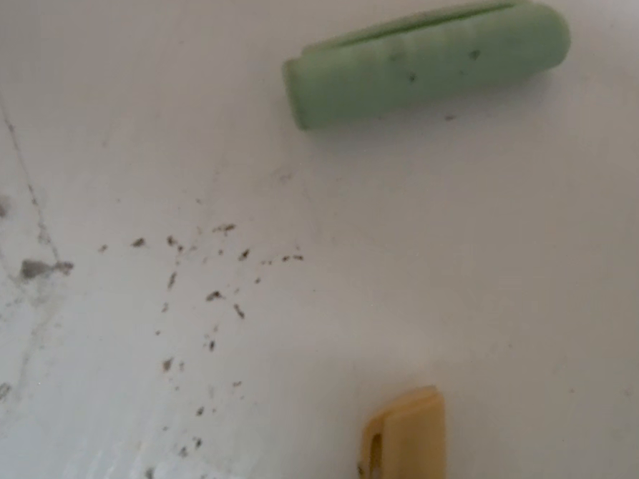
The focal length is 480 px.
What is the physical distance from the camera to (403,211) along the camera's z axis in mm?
104

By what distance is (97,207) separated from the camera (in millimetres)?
111

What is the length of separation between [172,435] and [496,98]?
0.318ft

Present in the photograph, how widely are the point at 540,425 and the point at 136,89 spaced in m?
0.11

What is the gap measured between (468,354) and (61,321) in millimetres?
85

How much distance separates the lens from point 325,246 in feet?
0.34

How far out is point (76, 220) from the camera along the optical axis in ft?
0.36

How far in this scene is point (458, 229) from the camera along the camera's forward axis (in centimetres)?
10.2

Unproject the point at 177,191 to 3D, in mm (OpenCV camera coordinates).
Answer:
(-29, -9, 110)

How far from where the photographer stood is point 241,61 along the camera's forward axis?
0.11 m

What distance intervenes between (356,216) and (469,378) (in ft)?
0.13

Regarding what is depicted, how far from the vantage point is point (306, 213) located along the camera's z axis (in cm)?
10.6

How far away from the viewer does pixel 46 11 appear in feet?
0.39

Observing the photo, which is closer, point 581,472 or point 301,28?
point 581,472

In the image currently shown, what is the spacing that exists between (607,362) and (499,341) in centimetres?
2.4

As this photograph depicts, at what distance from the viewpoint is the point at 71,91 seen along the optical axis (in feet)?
0.38

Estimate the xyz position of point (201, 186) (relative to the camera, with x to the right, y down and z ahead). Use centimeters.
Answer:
(-2.4, -1.0, 10.9)

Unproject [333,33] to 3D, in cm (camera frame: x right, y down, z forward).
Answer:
(0.4, -4.3, 11.2)

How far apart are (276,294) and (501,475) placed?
6.0cm

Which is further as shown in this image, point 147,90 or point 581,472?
point 147,90
